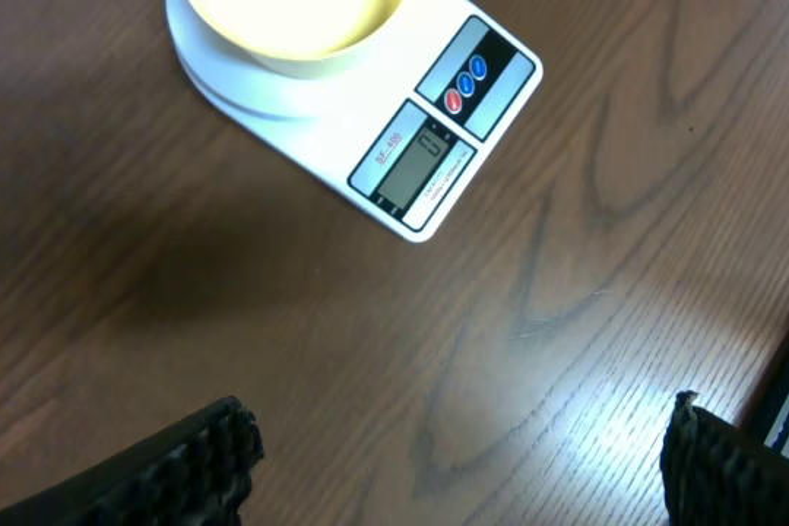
The scale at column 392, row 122 is on the left or the right of the end effector?
Options: left | right
-> left
quick check: the display left or right of the tool tip
Options: left | right
-> left
How far ahead, along the approach direction, is the scale from the gripper fingers?
Options: 109 mm | 234 mm
-> 234 mm
In the approach direction, what's the distance between the fingertips and the display?
Options: 229 mm | 119 mm
-> 229 mm
